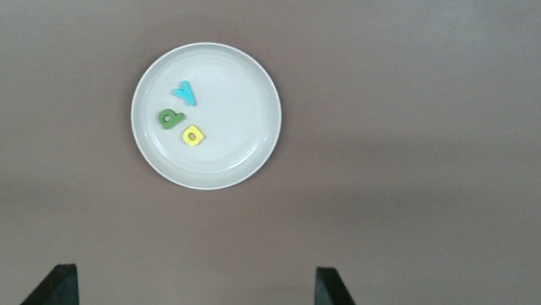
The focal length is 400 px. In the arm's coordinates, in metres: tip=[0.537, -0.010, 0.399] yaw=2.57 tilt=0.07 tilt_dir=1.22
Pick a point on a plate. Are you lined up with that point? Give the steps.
Plate: pixel (206, 111)
Where the gripper would land: (211, 119)
Error right in the image ≈ -0.006 m
Error up in the image ≈ 0.011 m
Image right, in the arm's axes = (cos(yaw), sin(yaw)) = (cos(2.57), sin(2.57)) = (-0.841, 0.541)
Image up, in the arm's axes = (-sin(yaw), cos(yaw)) = (-0.541, -0.841)
Move = error right × image right + error up × image up = -0.006 × (-0.841, 0.541) + 0.011 × (-0.541, -0.841) = (-0.001, -0.012) m
Goal = tip + move = (0.537, -0.010) + (-0.001, -0.012) = (0.536, -0.022) m
Distance to move = √((-0.001)² + (-0.012)²) = 0.012 m
Lined up (within 0.02 m)? 0.012 < 0.02, so yes
